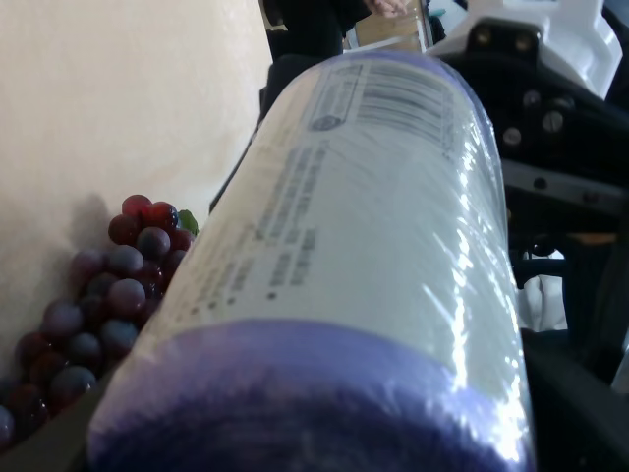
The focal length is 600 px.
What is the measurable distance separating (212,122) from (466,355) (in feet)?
1.623

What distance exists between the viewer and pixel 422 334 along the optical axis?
71 millimetres

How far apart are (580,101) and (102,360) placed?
22.6cm

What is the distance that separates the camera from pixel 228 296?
76 millimetres

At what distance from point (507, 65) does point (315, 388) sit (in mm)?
134

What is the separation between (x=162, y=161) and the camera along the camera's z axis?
0.441 meters

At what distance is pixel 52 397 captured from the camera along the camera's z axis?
0.245 meters

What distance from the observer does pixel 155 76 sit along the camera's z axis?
452 mm

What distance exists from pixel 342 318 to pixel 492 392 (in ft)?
0.065

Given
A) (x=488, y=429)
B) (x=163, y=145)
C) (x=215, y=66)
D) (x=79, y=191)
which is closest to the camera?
(x=488, y=429)

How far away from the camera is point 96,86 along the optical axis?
0.376 metres

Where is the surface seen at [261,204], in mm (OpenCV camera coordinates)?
(-9, -5, 92)

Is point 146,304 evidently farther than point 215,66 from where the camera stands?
No

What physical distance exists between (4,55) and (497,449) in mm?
317

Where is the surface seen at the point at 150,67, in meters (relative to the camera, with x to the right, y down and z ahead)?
(-0.123, -0.126, 0.447)

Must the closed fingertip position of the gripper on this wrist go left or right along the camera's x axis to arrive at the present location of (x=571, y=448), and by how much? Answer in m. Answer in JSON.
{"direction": "right", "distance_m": 0.027}

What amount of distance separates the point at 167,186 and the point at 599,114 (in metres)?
0.334

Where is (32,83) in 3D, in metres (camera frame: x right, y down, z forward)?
(-0.151, -0.082, 0.320)

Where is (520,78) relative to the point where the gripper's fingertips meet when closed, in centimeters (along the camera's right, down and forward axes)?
(5.3, -7.3, 4.9)

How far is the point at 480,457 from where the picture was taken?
0.066 meters

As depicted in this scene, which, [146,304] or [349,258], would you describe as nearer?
[349,258]

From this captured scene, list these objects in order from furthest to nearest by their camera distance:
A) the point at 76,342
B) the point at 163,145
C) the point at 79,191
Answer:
1. the point at 163,145
2. the point at 79,191
3. the point at 76,342

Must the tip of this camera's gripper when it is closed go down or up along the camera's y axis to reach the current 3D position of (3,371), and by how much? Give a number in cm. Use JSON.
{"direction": "down", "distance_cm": 3.1}

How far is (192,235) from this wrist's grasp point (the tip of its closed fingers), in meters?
0.274

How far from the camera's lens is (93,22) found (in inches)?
15.16

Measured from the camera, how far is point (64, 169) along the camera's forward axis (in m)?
0.334

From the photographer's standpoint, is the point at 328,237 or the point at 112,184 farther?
the point at 112,184
